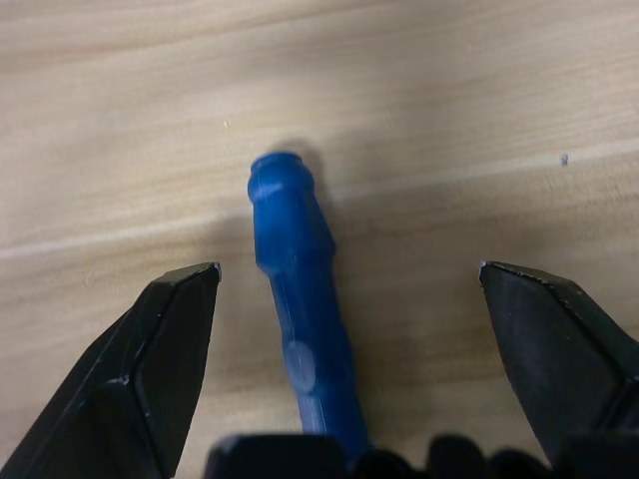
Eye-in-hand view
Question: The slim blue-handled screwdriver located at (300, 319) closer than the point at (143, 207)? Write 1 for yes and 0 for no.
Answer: 1

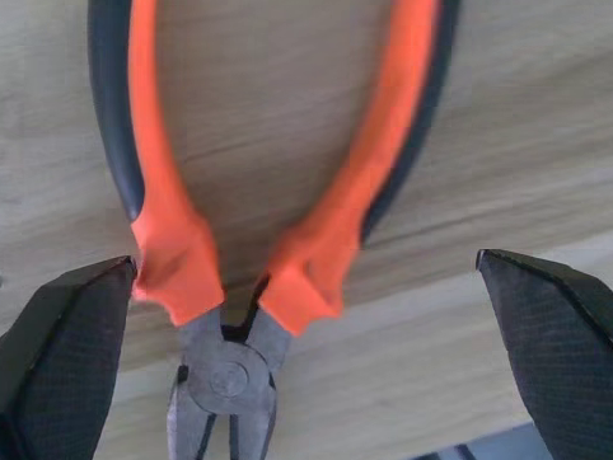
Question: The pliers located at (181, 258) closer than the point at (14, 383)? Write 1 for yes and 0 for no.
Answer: 0

